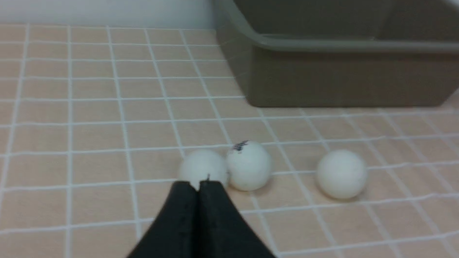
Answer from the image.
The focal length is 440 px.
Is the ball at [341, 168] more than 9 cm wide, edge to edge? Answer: no
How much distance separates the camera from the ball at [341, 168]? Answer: The depth is 35.0 cm.
